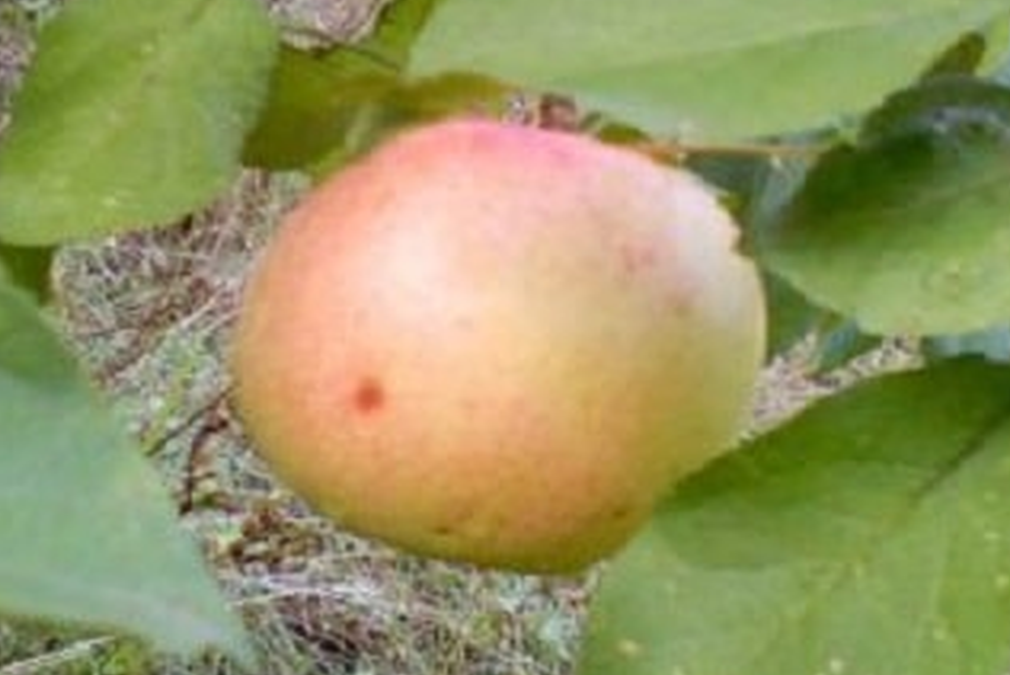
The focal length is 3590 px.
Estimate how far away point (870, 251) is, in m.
0.451
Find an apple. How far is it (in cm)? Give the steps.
Pixel: (500, 343)
Endpoints: (238, 375), (762, 311)
Apparent size = √((762 - 238)² + (375 - 311)²) = 528 px
Physical size ≈ 7.0 cm
Depth = focal length × physical size / apparent size = 3590 × 7.0 / 528 = 47.6 cm
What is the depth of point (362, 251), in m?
0.479
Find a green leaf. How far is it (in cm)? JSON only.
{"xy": [720, 14], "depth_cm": 42.8}
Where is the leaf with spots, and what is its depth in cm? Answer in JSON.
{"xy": [829, 587], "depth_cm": 46.7}
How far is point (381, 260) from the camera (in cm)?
47.6
